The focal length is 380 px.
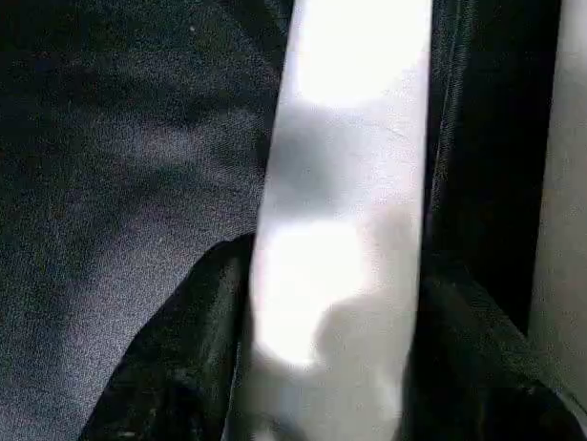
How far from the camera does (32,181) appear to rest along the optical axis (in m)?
0.134

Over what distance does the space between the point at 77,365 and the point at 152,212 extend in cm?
5.6

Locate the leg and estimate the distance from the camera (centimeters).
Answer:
(343, 180), 8.3 centimeters

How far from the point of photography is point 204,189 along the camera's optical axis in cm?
12.9

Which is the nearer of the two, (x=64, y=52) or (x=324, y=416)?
(x=324, y=416)

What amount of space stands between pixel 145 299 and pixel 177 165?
47 mm

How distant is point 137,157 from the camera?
133 mm

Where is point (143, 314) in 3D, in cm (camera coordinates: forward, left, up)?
(12.5, 5.0, -3.1)

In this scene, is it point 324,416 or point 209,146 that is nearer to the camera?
point 324,416

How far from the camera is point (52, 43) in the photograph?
0.141 metres

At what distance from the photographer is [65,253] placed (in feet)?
0.426

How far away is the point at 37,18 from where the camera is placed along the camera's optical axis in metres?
0.143

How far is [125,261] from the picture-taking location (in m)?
0.128

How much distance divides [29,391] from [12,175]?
0.075 metres

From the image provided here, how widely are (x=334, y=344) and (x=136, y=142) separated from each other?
101mm

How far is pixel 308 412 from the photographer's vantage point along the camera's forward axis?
0.242ft

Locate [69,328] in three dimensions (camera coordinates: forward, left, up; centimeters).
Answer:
(12.6, 7.6, -3.7)
